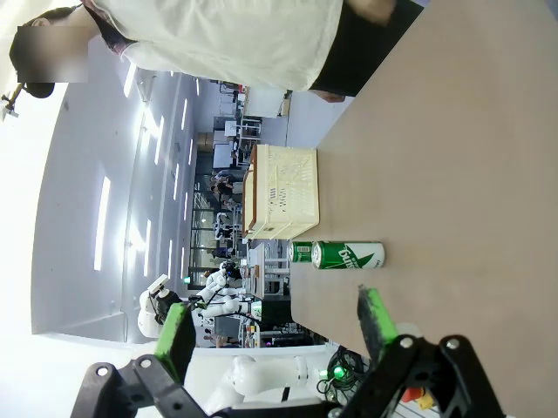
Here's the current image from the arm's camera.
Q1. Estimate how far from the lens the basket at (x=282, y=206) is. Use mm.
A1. about 942 millimetres

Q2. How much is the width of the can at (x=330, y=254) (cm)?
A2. about 4.9 centimetres

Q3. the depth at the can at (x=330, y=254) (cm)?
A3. about 55.7 centimetres

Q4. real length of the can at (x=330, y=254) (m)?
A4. about 0.139 metres

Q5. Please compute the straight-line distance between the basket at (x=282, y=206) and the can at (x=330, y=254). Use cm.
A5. about 40.5 centimetres

